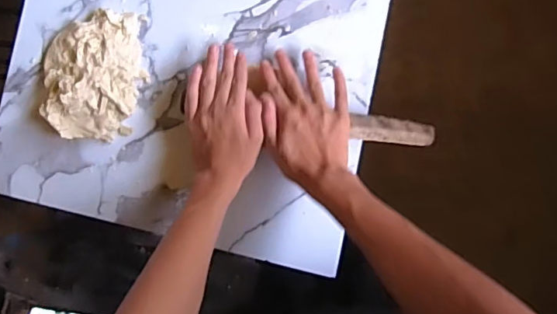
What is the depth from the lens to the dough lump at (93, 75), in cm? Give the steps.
Opposite edges: (99, 9), (99, 141)
Real size across the line of sight ≈ 17.6 cm
Size in pixels = 141 − 9 = 132 px
Focal length ≈ 490 px
Distance = focal length × real size ÷ size in pixels = 490 × 17.6 ÷ 132 = 65.3 cm
